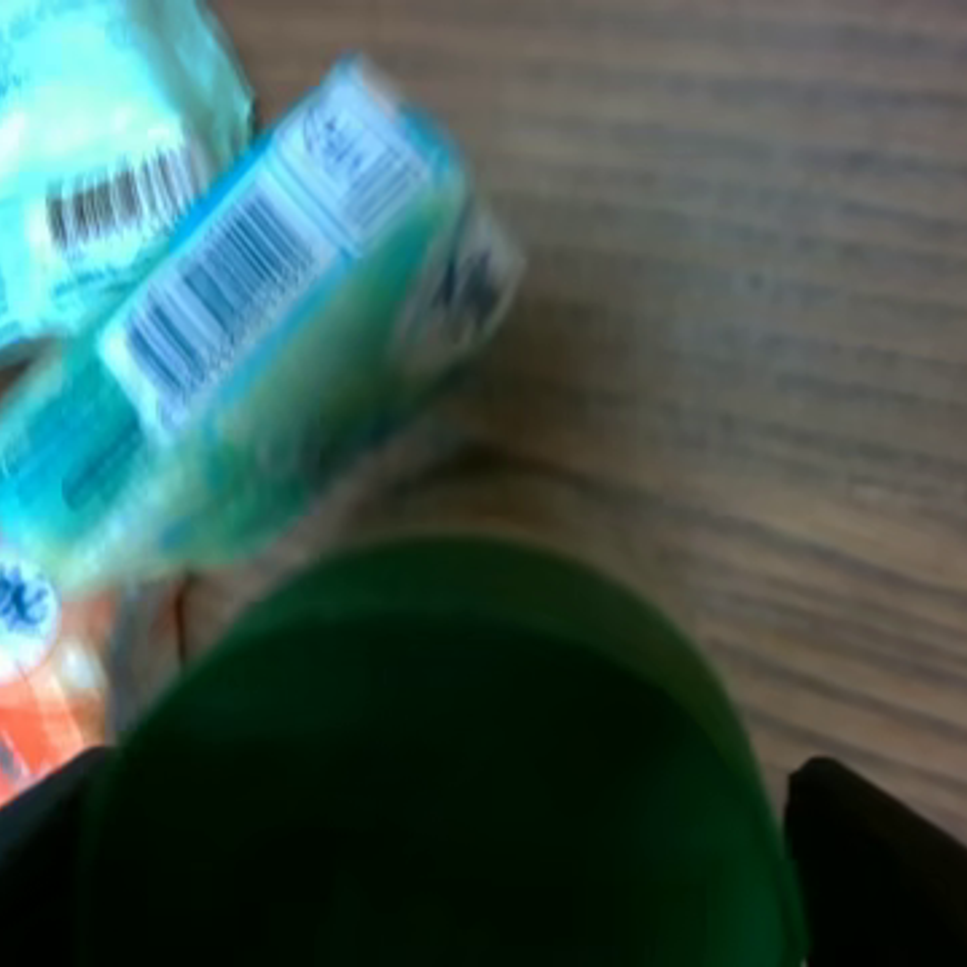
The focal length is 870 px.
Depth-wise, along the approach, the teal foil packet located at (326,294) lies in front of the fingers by 2.8 centimeters.
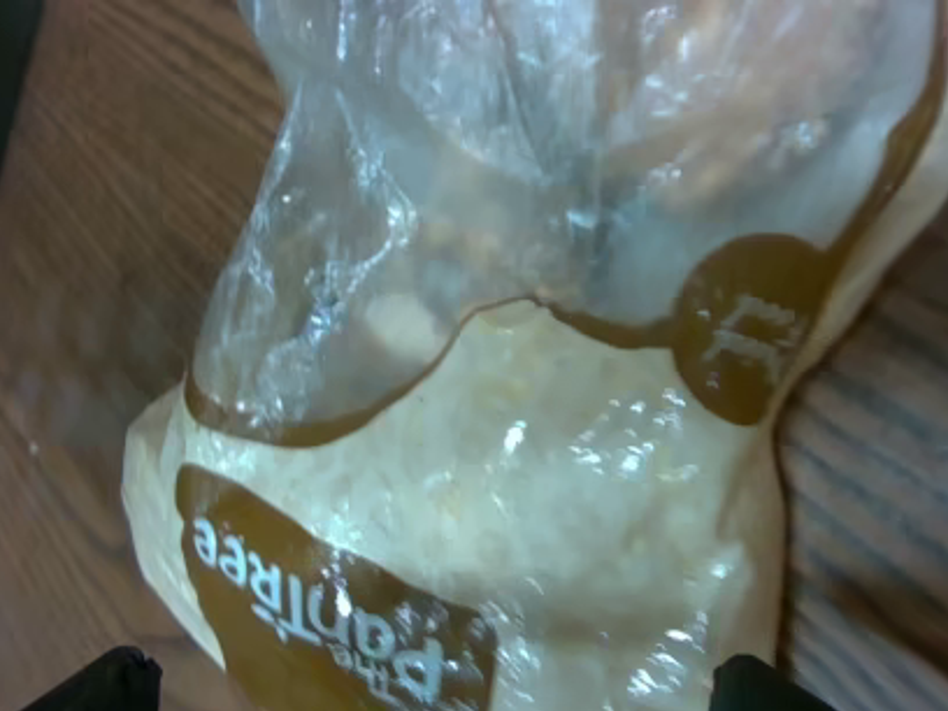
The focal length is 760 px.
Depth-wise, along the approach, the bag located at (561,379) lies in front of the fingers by 2.3 centimeters.
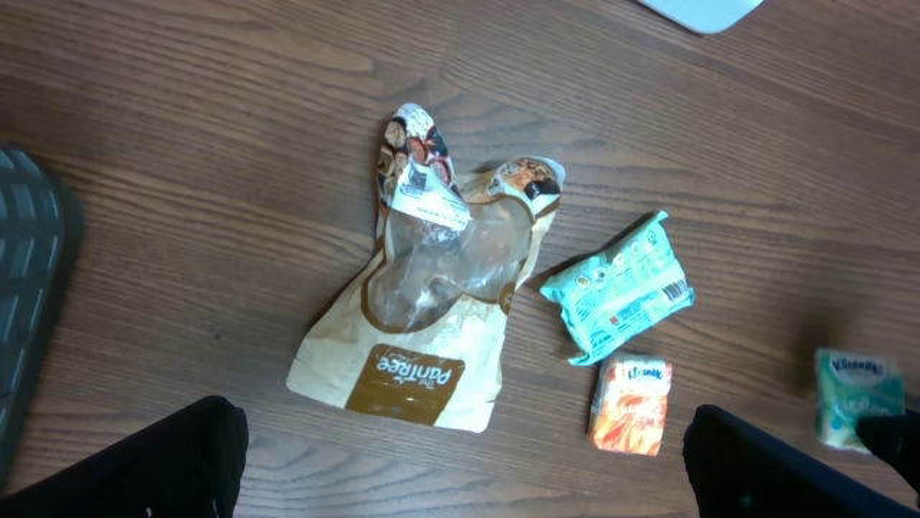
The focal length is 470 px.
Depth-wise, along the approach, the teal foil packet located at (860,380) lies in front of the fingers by 21.2 centimeters.
